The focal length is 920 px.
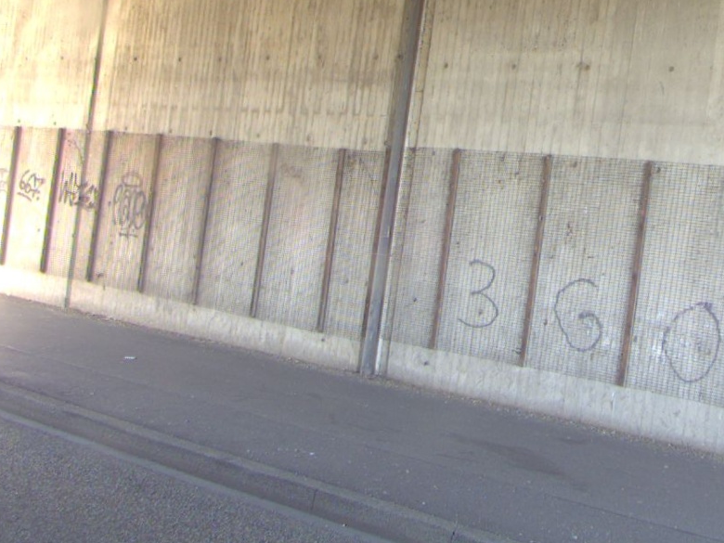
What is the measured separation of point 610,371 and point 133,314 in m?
6.80

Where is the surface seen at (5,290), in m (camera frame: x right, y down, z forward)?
(-5.19, 0.28, 14.43)

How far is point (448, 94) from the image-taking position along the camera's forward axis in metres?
9.62

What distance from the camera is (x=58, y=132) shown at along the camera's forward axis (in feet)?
45.4

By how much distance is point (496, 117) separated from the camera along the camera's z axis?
9198 mm

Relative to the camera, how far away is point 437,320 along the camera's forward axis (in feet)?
31.0

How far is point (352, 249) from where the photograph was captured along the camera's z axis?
10.3 metres

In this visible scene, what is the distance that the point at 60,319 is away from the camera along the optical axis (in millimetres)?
12523

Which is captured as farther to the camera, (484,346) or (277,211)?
(277,211)

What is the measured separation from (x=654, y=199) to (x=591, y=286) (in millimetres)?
980

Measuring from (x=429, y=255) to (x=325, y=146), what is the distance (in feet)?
6.33

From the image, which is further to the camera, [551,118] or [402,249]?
[402,249]

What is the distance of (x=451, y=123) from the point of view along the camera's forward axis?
9.55 meters

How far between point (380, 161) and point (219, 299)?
282cm

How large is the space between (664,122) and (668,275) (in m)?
1.34

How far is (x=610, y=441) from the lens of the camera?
25.4 ft

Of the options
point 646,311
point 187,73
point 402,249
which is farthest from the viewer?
point 187,73

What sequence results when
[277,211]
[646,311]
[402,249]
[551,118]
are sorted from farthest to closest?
[277,211]
[402,249]
[551,118]
[646,311]

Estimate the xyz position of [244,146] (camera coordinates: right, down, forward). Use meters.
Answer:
(-1.39, -1.47, 11.52)

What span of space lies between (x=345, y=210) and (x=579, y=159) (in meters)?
2.89

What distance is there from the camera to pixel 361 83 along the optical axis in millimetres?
10345

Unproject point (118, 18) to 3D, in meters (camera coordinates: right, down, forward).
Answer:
(-3.28, -3.36, 13.25)

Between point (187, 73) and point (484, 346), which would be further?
point (187, 73)
